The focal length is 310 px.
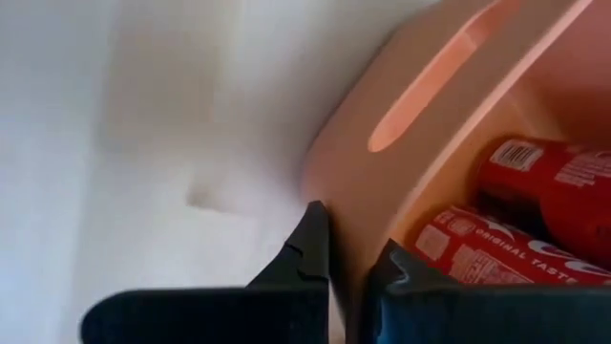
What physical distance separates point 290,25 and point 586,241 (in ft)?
0.574

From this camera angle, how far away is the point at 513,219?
190 millimetres

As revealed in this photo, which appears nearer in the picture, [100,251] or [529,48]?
[529,48]

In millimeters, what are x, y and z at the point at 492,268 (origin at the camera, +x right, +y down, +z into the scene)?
(92, 47, 151)

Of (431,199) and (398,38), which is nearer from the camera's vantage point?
(398,38)

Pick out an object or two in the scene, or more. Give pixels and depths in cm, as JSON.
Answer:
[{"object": "red cans", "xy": [535, 200], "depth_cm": 17.1}]

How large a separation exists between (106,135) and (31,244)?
6.1cm

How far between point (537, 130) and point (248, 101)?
7.41 inches

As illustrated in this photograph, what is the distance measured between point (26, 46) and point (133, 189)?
0.220 ft

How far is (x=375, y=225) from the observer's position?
77mm

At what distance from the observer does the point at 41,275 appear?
14.4 cm

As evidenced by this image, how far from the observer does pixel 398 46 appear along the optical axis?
0.144m

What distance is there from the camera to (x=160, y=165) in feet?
0.476

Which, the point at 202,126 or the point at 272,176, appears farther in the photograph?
the point at 272,176

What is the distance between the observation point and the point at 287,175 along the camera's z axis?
0.554 feet

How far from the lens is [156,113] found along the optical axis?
0.137 metres

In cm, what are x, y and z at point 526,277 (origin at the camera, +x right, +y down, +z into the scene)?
(10.0, 4.8, 13.9)

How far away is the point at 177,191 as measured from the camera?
152 millimetres
